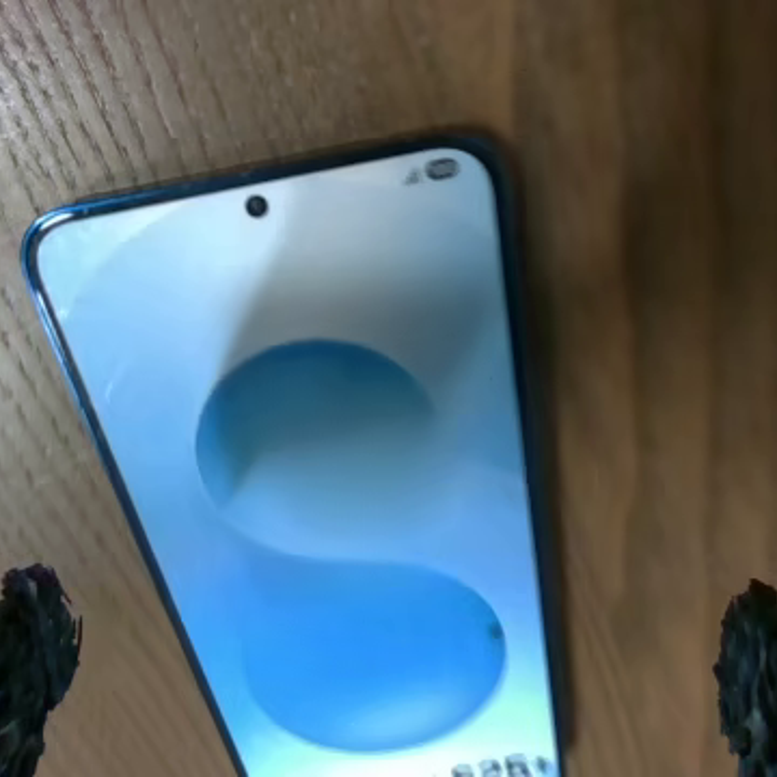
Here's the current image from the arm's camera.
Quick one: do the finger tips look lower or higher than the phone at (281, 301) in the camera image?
lower
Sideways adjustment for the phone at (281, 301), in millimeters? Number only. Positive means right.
-18
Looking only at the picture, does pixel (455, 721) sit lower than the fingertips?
yes
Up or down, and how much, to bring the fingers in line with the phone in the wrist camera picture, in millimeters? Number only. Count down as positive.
-35
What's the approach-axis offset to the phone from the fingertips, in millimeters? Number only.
38
